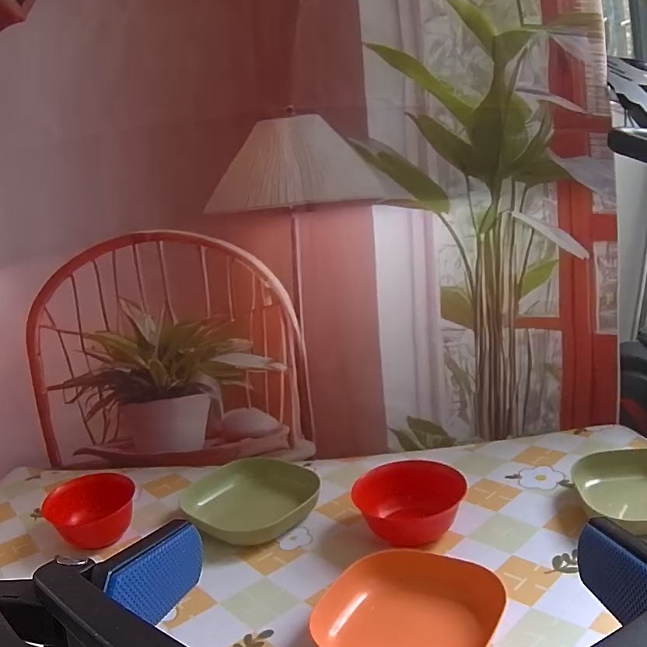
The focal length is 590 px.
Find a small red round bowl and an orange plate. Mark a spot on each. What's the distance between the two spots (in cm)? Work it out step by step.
Small red round bowl: at (410, 501), depth ≈ 63.6 cm
Orange plate: at (406, 613), depth ≈ 47.9 cm
Difference across the image ≈ 7.0 cm
Depth difference = 63.6 - 47.9 = 15.7 cm
Straight-line distance = √(difference across the image² + depth difference²) = √(7.0² + 15.7²) = 17.2 cm
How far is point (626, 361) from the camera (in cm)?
103.6
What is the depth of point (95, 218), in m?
0.69
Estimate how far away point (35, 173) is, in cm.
64.1
